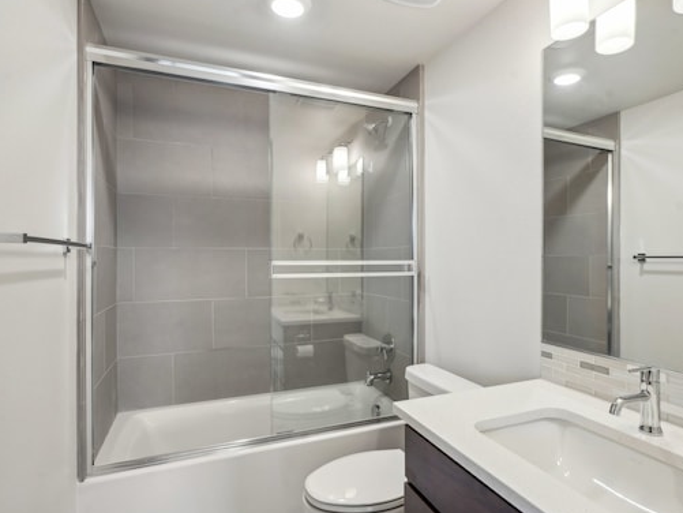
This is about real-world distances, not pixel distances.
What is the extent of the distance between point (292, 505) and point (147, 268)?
5.19 ft

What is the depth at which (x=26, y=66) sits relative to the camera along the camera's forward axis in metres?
1.13

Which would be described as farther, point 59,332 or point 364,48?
point 364,48

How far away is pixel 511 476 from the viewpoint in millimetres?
752

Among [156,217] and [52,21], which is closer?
[52,21]

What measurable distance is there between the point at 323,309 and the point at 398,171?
0.91 meters

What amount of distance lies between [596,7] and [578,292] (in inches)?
38.3

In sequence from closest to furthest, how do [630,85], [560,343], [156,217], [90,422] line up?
[630,85] → [560,343] → [90,422] → [156,217]

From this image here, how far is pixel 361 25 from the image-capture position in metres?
1.84

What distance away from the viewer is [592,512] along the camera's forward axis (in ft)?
2.08

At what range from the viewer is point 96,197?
1.83m

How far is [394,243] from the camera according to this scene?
2200 mm

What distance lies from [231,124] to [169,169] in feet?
1.62

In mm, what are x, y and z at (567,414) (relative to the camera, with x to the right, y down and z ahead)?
(675, 468, 1098)

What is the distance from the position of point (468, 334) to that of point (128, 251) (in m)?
2.02

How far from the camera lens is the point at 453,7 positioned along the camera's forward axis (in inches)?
65.5

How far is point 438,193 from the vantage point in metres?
2.06

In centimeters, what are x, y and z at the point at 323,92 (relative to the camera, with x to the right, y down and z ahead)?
(-8, -85, 197)

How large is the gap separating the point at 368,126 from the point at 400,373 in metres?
1.41

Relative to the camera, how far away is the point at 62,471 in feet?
4.59

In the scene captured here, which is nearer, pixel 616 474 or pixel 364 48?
pixel 616 474

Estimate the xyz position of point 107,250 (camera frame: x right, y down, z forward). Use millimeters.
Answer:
(-1236, -33, 2115)

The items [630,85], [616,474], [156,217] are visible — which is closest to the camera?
[616,474]
